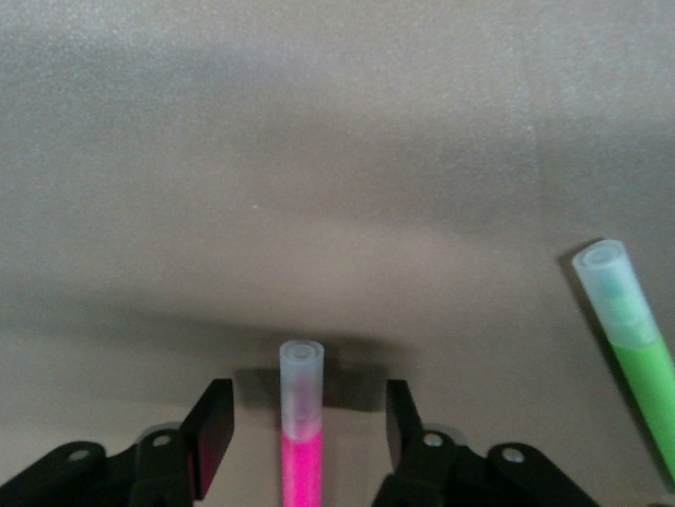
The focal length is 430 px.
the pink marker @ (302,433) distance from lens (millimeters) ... 158
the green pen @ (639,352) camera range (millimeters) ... 143
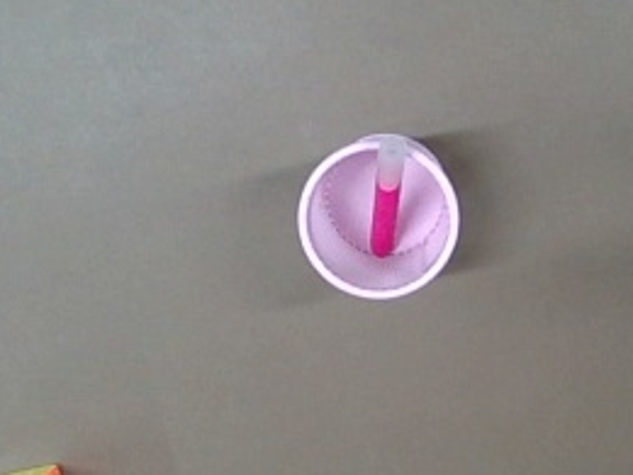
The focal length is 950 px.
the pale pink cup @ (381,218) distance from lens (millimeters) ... 584
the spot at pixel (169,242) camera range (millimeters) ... 645
